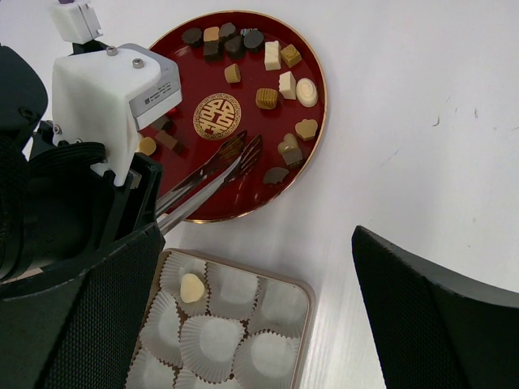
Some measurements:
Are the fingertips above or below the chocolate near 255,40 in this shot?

The fingertips appear below the chocolate near 255,40 in the shot.

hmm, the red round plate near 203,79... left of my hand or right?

For the red round plate near 203,79, it's left.

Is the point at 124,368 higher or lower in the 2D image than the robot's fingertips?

The point at 124,368 is lower in the 2D image.

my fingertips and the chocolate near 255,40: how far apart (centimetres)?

Roughly 37.2 cm.

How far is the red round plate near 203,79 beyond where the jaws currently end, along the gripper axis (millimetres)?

About 338 mm along the axis.

